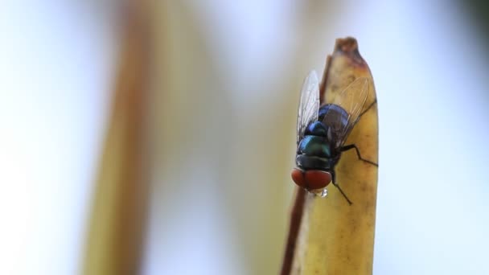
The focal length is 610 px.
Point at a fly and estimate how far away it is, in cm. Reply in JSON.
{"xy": [326, 133], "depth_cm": 5.7}
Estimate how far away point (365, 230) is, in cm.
4.4
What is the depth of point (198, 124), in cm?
6.8
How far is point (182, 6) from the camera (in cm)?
6.6
